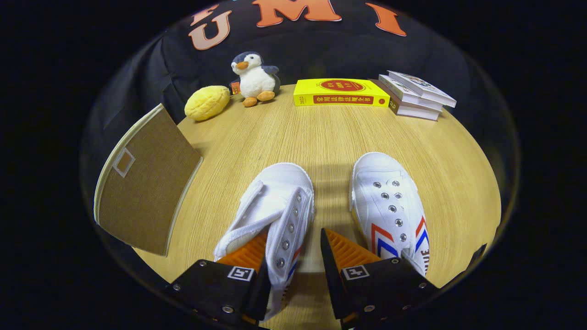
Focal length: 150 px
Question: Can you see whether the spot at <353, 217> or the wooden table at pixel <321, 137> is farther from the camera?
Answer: the wooden table at pixel <321, 137>

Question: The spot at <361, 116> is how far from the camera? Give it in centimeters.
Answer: ~31.4 centimeters

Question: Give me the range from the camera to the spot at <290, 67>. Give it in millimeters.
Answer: ~507 millimeters

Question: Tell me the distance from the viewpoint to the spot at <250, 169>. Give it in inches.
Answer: ~10.1 inches

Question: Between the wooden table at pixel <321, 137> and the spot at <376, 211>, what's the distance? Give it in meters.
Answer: ~0.196 meters

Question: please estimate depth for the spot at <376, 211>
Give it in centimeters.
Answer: ~13.3 centimeters

